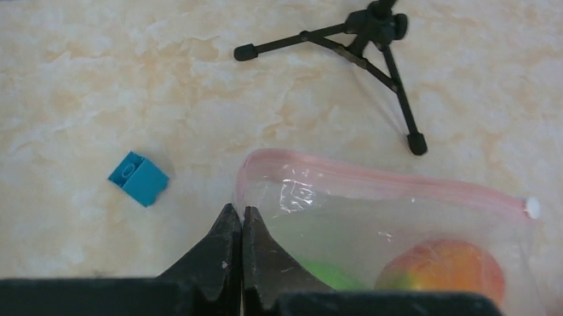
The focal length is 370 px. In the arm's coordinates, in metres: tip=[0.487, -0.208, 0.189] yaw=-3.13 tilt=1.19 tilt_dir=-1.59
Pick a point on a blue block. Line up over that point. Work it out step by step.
Blue block: pixel (139, 177)
Where the gripper would land: (224, 255)
Offset right in the picture ≈ -0.070 m
Offset up in the picture ≈ 0.057 m
Picture right, in the arm's axes = (cos(yaw), sin(yaw)) = (cos(-3.13), sin(-3.13)) = (-1.000, -0.012)
Picture up, in the arm's axes = (-sin(yaw), cos(yaw)) = (0.012, -1.000)
Move = offset right * picture right + offset up * picture up = -0.070 * (-1.000, -0.012) + 0.057 * (0.012, -1.000) = (0.071, -0.056) m
Goal = tip + move = (0.487, -0.208) + (0.071, -0.056) = (0.558, -0.264) m
Distance to move = sqrt(0.071^2 + (-0.056)^2) = 0.090 m
Lined up before moving (within 0.02 m)? 0.090 >= 0.02, so no
